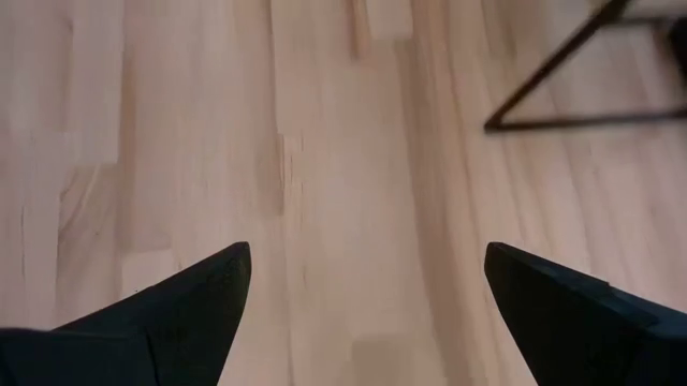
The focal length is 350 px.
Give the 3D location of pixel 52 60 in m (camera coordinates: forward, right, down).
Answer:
(0.315, -0.264, -0.123)

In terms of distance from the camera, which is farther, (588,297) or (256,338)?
(256,338)

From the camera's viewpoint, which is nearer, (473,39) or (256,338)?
(256,338)

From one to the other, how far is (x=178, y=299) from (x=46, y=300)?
29.4 cm

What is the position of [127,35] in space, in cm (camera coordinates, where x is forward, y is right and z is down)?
(32.2, -20.0, -14.9)

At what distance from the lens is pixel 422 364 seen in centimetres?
27.5

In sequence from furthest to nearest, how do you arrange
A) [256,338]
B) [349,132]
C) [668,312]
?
1. [349,132]
2. [256,338]
3. [668,312]

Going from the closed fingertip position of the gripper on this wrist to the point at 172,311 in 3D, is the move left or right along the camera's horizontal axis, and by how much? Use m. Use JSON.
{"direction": "left", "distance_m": 0.042}

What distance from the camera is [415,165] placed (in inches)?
12.09

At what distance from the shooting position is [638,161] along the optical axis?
1.036 feet

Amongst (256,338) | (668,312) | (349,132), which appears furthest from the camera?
(349,132)

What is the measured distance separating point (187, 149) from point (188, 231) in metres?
0.071

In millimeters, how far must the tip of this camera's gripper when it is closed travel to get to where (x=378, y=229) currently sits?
186

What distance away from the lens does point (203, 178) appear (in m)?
0.297

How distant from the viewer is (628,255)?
0.298 meters

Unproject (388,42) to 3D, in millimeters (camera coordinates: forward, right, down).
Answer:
(330, 43, -146)

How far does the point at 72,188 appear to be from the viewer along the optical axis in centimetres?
29.2

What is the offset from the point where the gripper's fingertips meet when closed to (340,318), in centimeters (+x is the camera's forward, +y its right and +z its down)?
(17.0, -1.2, 8.0)

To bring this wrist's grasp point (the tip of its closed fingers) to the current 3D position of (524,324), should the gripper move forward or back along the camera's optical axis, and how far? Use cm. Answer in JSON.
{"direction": "back", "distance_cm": 2.0}

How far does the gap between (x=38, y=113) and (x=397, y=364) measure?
14.72 inches

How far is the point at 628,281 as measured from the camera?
29.4 cm

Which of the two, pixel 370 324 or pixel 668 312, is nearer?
pixel 668 312

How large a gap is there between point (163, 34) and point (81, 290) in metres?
0.234

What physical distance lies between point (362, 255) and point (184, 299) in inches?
8.95

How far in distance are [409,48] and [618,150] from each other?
214 mm

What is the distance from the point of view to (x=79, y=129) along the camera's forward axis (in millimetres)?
303

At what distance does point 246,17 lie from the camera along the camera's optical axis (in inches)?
13.01
